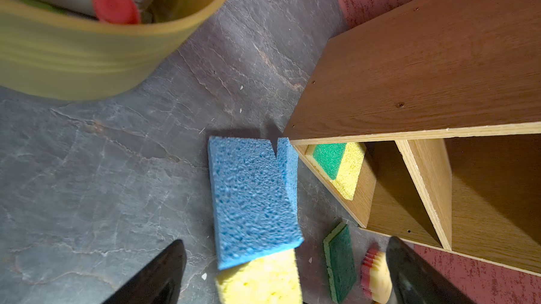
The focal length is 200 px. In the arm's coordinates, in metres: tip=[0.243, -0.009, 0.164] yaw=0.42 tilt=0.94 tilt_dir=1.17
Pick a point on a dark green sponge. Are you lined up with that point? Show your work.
Dark green sponge: at (340, 262)
Spot straight below the gripper: (171, 202)
Offset right in the picture ≈ 0.294 m
Offset up in the picture ≈ -0.140 m
Picture right, in the arm's axes = (cos(yaw), sin(yaw)) = (cos(0.42), sin(0.42)) = (0.913, 0.408)
Picture up, in the arm's axes = (-sin(yaw), cos(yaw)) = (-0.408, 0.913)
Move = offset right · picture right + offset up · picture up = 0.294 · (0.913, 0.408) + (-0.140) · (-0.408, 0.913) = (0.326, -0.008) m
New position = tip + move = (0.243, -0.009) + (0.326, -0.008) = (0.569, -0.017) m
Length of the move = √(0.326² + (-0.008)²) = 0.326 m
Lined up (within 0.02 m)? 0.326 ≥ 0.02, so no
